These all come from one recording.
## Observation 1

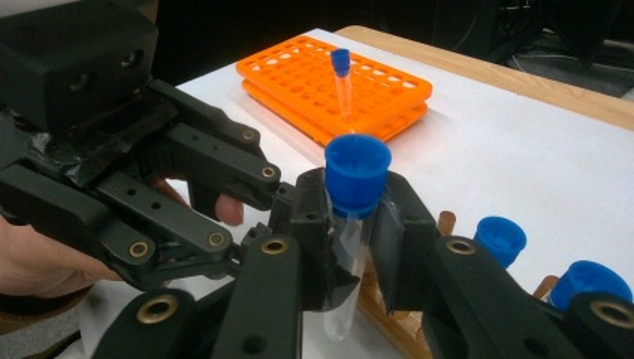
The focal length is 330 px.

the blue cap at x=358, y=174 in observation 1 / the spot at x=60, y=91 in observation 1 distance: 99 mm
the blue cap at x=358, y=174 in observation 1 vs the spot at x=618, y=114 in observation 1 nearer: the blue cap at x=358, y=174 in observation 1
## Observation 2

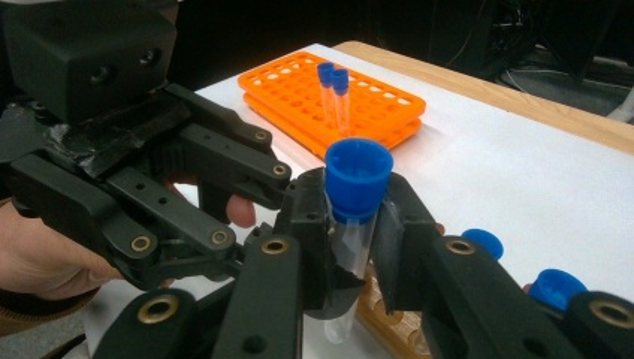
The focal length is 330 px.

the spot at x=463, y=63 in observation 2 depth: 1534 mm
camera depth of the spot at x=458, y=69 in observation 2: 1547 mm
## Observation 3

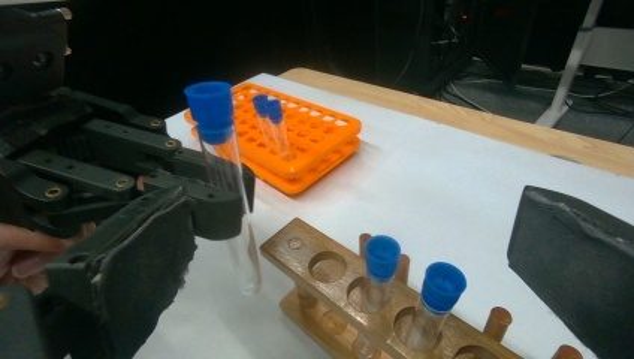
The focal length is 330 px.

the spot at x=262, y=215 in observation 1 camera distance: 304 mm
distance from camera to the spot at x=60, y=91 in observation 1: 101 mm
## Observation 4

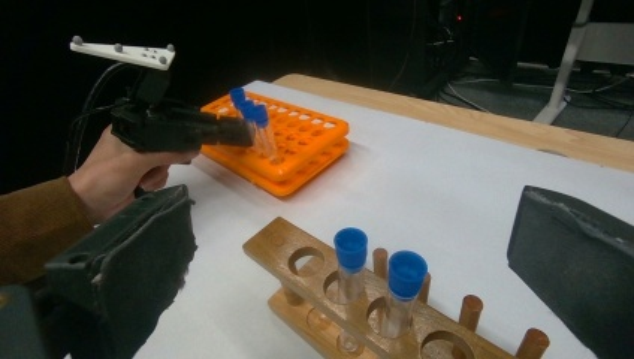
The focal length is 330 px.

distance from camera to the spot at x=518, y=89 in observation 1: 441 mm
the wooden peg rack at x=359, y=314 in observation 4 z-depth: 169 mm
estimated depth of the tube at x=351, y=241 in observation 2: 82 mm
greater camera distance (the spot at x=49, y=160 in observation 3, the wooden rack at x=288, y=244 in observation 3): the wooden rack at x=288, y=244 in observation 3
